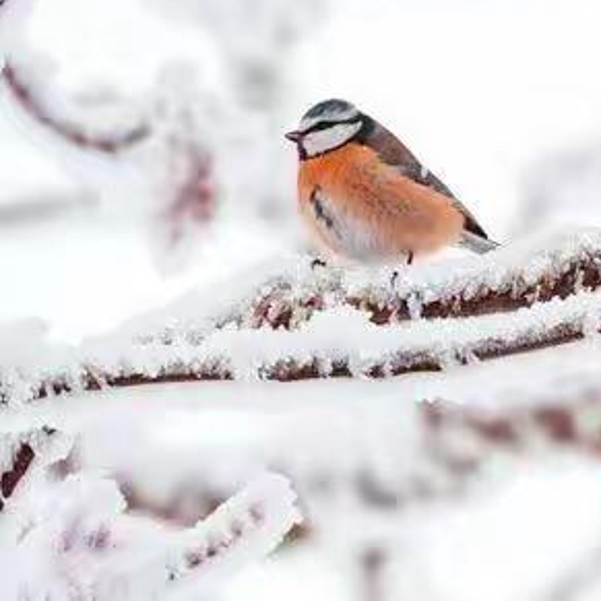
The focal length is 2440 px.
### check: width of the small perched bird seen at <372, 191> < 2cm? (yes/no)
No

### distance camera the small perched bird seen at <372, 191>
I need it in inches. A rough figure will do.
The camera is separated from the small perched bird seen at <372, 191> by 44in.

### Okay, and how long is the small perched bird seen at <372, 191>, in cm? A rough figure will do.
End to end, the small perched bird seen at <372, 191> spans about 10cm.

